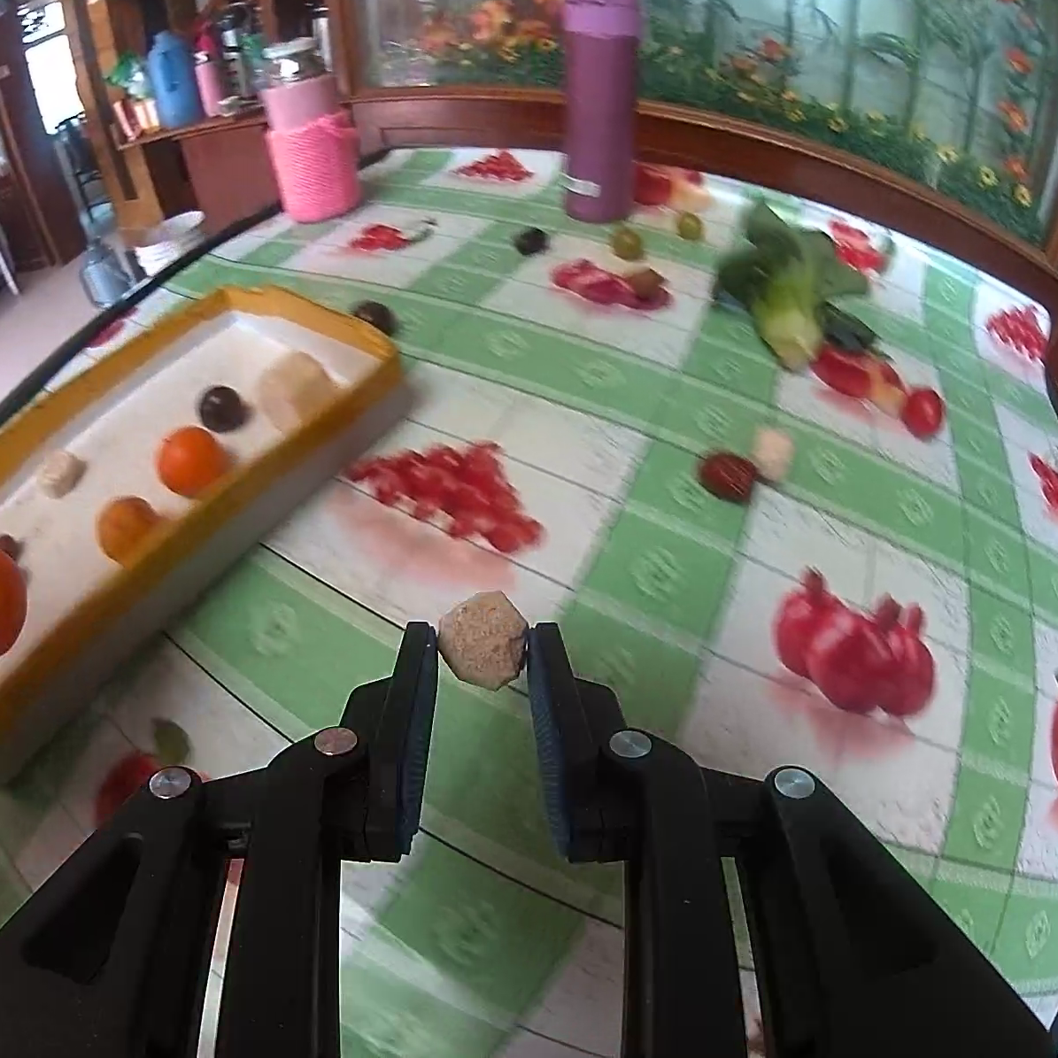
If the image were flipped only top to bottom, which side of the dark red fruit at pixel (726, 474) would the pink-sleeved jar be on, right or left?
left
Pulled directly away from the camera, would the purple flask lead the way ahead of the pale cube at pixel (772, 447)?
yes
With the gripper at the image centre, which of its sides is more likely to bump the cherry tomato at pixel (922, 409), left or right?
right
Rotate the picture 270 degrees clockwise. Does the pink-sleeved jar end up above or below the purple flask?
below
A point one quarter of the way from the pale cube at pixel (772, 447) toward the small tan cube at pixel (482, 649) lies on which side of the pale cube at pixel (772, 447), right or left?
left
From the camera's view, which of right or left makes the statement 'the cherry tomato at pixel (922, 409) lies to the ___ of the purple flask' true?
right
